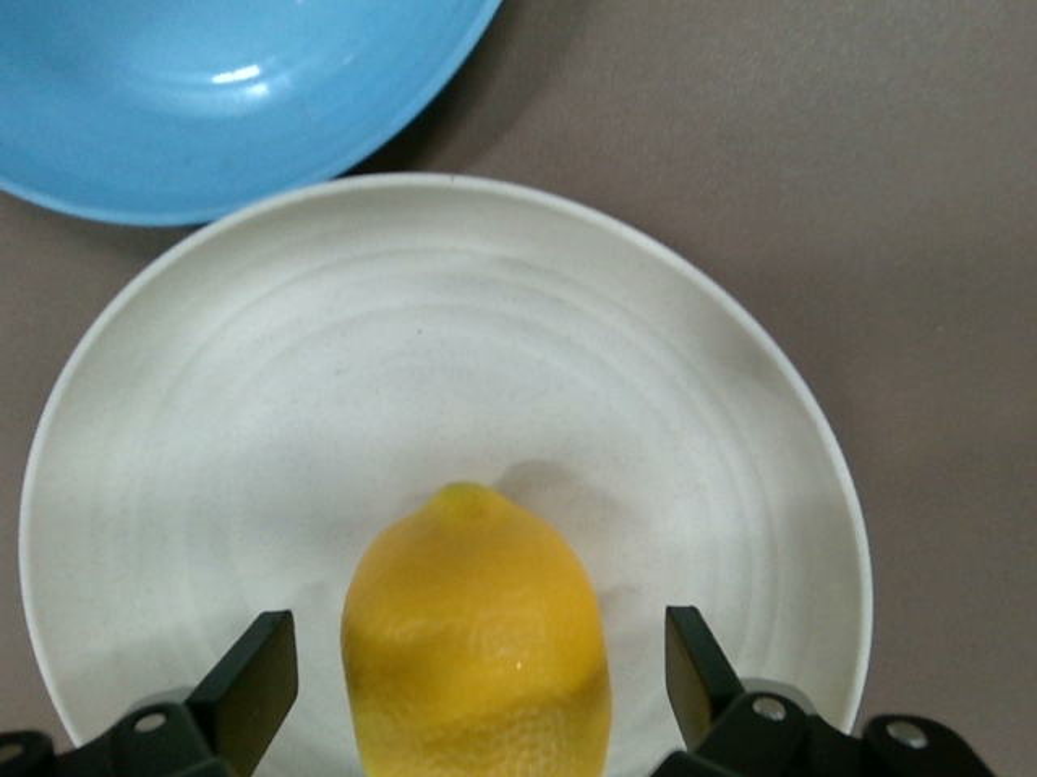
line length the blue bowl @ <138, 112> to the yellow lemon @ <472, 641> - 16.2 centimeters.
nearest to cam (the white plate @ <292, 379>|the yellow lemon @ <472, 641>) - The yellow lemon.
